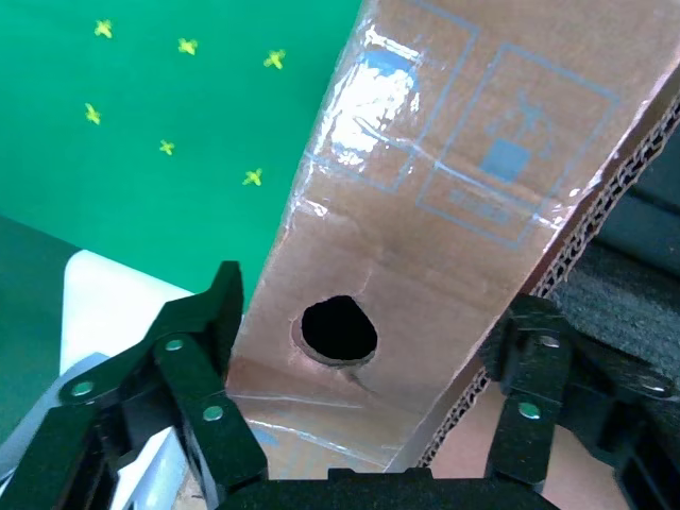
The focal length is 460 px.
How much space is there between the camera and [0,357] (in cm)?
51.4

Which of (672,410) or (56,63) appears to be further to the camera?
(56,63)

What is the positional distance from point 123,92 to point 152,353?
283 mm

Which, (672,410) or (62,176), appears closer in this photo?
(672,410)

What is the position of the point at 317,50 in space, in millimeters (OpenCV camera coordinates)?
(-15, -130, 295)

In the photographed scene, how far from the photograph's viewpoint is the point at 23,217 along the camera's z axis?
0.40 meters

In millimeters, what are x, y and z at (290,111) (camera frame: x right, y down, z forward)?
(-34, -99, 317)

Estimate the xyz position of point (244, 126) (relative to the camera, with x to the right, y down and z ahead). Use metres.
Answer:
(-0.068, -0.091, 0.328)

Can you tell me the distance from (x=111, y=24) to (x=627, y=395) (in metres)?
0.35

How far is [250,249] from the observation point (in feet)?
1.24

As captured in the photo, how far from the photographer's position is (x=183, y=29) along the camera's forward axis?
30.0cm

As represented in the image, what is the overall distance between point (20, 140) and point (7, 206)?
0.226 ft

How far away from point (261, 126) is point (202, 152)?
0.169 feet

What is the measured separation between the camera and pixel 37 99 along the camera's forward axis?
0.34m

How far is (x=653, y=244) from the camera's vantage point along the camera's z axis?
378 millimetres

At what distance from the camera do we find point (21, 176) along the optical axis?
0.38 m

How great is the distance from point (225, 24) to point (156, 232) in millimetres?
175

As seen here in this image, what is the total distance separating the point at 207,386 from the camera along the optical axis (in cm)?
9.4

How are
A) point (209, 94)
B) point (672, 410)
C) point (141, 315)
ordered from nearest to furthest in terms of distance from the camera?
point (672, 410) < point (209, 94) < point (141, 315)

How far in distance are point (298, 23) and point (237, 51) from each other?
1.75 inches

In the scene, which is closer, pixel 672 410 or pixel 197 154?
pixel 672 410

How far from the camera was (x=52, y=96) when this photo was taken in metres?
0.34

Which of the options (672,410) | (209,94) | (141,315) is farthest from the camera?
(141,315)
